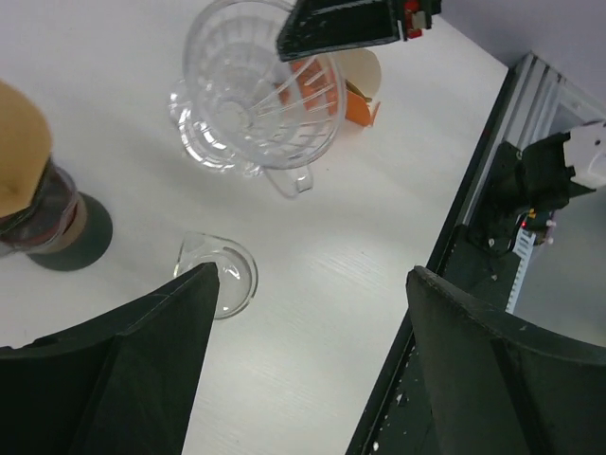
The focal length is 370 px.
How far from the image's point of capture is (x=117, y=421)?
7.6 centimetres

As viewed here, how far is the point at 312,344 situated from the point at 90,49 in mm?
470

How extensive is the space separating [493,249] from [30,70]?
667 mm

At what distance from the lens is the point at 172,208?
0.45 metres

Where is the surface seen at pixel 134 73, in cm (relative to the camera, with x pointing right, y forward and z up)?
(-22.5, 47.7, 20.1)

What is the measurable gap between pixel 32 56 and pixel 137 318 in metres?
0.52

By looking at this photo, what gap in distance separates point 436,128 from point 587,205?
317mm

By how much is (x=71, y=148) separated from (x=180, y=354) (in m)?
0.43

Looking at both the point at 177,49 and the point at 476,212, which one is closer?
the point at 177,49

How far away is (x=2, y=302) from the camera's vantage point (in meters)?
0.38

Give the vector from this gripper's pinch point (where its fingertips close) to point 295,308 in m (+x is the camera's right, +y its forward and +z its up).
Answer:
(-0.016, 0.320, -0.083)

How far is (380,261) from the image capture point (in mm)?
516

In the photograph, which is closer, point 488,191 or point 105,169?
point 105,169

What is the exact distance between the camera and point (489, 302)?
21.44 inches

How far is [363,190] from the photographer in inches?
20.99

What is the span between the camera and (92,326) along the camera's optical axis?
0.09 meters

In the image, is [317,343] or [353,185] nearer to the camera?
[317,343]

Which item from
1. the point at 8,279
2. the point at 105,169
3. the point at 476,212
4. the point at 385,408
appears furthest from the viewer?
the point at 476,212

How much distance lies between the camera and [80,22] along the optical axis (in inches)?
18.56

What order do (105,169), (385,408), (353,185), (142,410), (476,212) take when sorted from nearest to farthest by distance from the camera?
(142,410)
(105,169)
(385,408)
(353,185)
(476,212)

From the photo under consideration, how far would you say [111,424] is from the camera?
7.4 cm

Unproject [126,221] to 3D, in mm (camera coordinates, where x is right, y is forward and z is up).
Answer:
(-215, 436, 8)

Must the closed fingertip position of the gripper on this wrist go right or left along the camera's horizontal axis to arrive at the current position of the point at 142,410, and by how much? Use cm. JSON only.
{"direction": "left", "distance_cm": 4.0}

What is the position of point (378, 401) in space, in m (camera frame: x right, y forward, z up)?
(0.091, 0.476, -0.224)

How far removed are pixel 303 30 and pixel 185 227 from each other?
0.29 meters

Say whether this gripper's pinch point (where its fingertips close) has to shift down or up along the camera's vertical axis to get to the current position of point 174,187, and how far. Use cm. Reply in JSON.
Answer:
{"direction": "up", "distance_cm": 7.0}

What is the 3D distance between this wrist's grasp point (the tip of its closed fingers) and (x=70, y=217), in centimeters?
26.7
